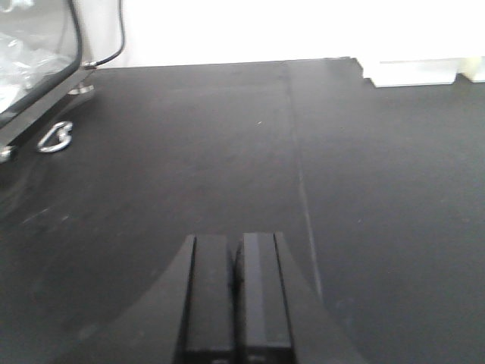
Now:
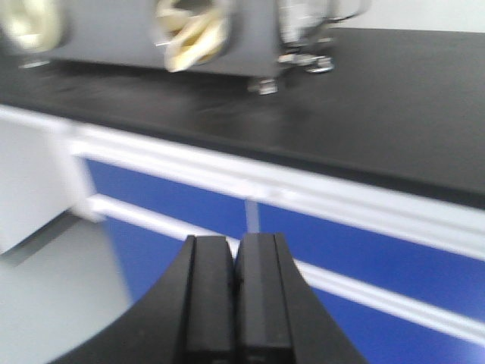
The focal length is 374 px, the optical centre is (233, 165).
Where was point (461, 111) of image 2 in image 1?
[221, 194]
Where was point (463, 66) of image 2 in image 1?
[231, 114]
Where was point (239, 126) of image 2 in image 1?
out of view
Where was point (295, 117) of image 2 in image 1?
out of view
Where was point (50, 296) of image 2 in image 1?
out of view
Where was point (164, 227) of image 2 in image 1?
out of view
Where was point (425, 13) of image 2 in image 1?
[195, 46]
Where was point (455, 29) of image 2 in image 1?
[229, 61]
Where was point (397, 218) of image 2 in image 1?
out of view
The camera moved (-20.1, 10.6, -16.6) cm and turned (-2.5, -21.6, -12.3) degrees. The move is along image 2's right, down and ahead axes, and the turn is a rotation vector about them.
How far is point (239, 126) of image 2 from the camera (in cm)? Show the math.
Match in image 1: out of view, so can't triangulate
Depth ≈ 57.4 cm
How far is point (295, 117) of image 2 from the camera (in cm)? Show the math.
Match in image 1: out of view, so can't triangulate
Depth ≈ 58.3 cm
